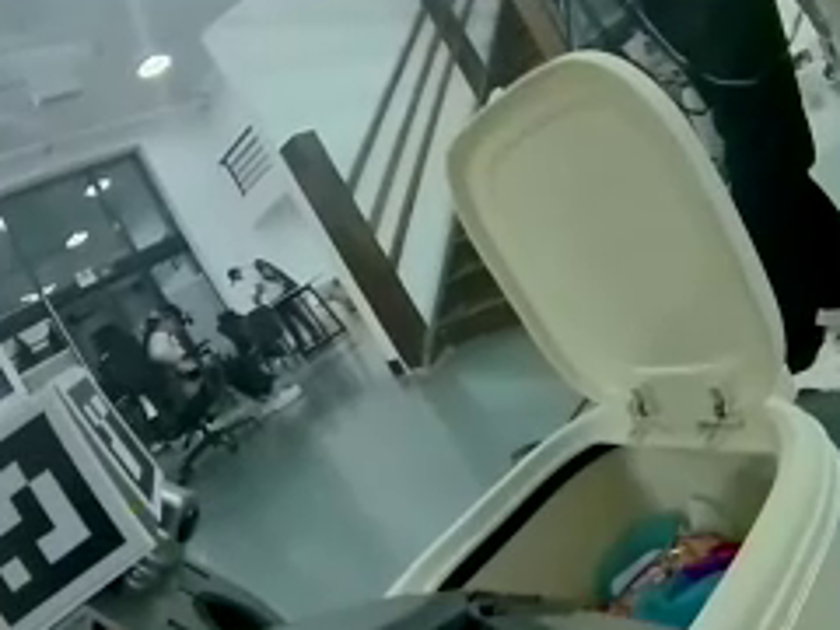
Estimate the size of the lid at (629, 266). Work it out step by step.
Physical size ≈ 24.7 cm
Edge pixels: (522, 78), (716, 419)
Size in the image = √((716 − 522)² + (419 − 78)²) = 392 px
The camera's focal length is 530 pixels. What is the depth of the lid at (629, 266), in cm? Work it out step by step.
Depth = focal length × physical size ÷ size in the image = 530 × 24.7 ÷ 392 = 33.4 cm
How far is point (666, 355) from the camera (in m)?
0.34
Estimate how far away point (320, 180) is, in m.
2.50
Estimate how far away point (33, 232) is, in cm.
521.0
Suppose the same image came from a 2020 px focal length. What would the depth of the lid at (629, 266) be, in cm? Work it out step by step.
Depth = focal length × physical size ÷ size in the image = 2020 × 24.7 ÷ 392 = 127.3 cm
